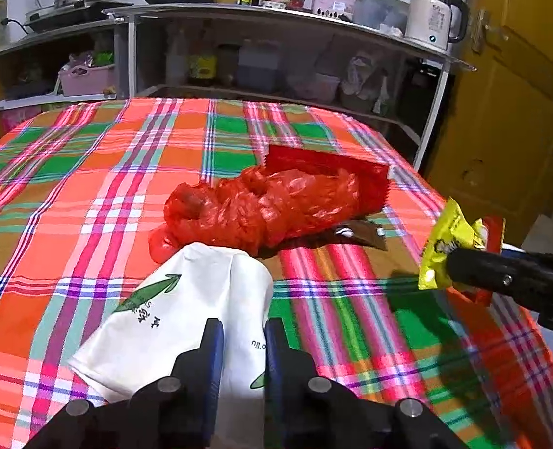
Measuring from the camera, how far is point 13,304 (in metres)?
0.12

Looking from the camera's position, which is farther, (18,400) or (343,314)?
(343,314)

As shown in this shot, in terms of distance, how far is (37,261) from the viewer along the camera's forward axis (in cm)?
14.9

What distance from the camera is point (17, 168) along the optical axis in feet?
0.79

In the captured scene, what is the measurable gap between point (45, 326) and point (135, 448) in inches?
4.47

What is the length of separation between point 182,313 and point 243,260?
3.5cm

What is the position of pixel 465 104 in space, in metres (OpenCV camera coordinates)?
(0.732, -0.469, 0.923)

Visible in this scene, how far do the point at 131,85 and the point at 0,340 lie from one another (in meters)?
0.97

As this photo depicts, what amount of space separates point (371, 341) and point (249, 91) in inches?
45.63

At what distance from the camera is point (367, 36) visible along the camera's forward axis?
0.80 metres

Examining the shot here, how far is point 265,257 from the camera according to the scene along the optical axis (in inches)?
7.57

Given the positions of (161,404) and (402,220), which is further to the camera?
(402,220)

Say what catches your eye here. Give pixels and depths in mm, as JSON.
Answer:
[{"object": "white paper bag", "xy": [180, 322], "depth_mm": 117}, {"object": "crumpled red plastic bag", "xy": [263, 211], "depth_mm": 171}, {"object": "worktop", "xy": [3, 248], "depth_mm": 149}]

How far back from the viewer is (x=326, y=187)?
18.7 centimetres

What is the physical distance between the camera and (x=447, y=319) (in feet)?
0.56

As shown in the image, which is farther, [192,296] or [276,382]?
[192,296]

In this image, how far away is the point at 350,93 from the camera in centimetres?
111.4

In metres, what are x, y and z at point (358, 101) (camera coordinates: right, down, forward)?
(0.340, -0.502, 1.130)
